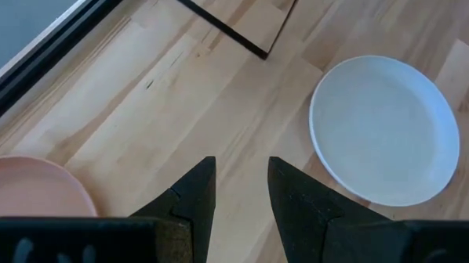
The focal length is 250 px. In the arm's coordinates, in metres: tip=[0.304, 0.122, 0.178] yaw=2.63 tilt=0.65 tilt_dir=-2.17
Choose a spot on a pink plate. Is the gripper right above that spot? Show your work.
Pink plate: at (22, 185)
Going straight down, the gripper lands at: (220, 190)
Error right in the picture ≈ -0.216 m
Error up in the picture ≈ 0.003 m
Picture right, in the arm's axes = (cos(yaw), sin(yaw)) = (cos(2.63), sin(2.63)) = (-0.872, 0.490)
Picture up, in the arm's axes = (-sin(yaw), cos(yaw)) = (-0.490, -0.872)
Move = error right · picture right + error up · picture up = -0.216 · (-0.872, 0.490) + 0.003 · (-0.490, -0.872) = (0.187, -0.108) m
Goal = tip + move = (0.304, 0.122) + (0.187, -0.108) = (0.491, 0.014) m
Distance to move = √(0.187² + (-0.108)²) = 0.216 m
Lined up (within 0.02 m)? 0.216 ≥ 0.02, so no
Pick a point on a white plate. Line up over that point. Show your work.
White plate: at (383, 126)
Going straight down, the gripper lands at: (220, 190)
Error right in the picture ≈ 0.210 m
Error up in the picture ≈ 0.079 m
Picture right, in the arm's axes = (cos(yaw), sin(yaw)) = (cos(2.63), sin(2.63)) = (-0.872, 0.490)
Picture up, in the arm's axes = (-sin(yaw), cos(yaw)) = (-0.490, -0.872)
Move = error right · picture right + error up · picture up = 0.210 · (-0.872, 0.490) + 0.079 · (-0.490, -0.872) = (-0.222, 0.034) m
Goal = tip + move = (0.304, 0.122) + (-0.222, 0.034) = (0.082, 0.156) m
Distance to move = √((-0.222)² + 0.034²) = 0.225 m
Already lined up (within 0.02 m)? 0.225 ≥ 0.02, so no
